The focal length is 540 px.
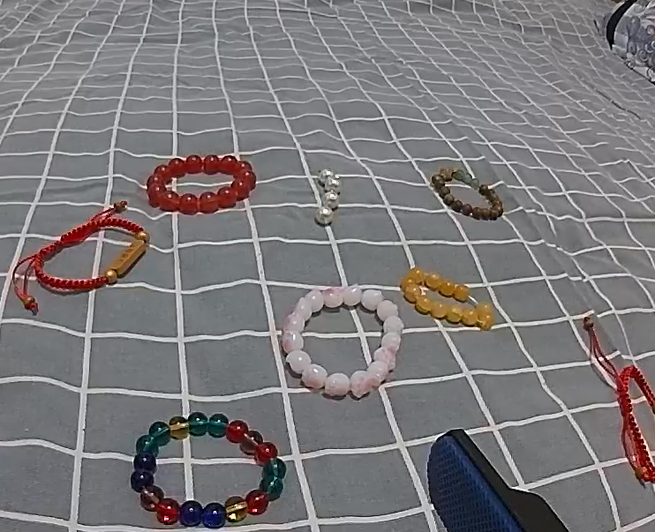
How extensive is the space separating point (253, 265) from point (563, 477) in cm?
20.9

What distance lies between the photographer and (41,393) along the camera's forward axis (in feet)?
0.730

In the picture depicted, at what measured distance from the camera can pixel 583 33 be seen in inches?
39.18

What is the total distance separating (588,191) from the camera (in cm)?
47.4

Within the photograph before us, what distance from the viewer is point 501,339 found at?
313 mm

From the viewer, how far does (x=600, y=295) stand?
0.363 m

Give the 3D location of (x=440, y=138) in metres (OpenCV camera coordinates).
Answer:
(0.108, -0.117, 0.492)

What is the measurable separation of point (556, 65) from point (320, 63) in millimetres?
457

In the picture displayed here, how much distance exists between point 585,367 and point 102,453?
27.5 centimetres

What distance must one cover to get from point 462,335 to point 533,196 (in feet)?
0.645

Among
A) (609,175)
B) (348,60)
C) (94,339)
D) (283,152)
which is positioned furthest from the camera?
(348,60)

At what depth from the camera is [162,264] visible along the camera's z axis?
31.1 centimetres

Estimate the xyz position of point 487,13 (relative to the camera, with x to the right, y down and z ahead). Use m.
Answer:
(0.335, -0.487, 0.956)

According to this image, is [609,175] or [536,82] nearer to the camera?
[609,175]

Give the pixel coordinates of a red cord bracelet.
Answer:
(84,259)

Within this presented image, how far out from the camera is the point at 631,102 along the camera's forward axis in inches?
30.37

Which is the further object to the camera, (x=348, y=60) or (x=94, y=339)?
(x=348, y=60)

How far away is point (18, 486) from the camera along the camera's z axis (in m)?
0.183
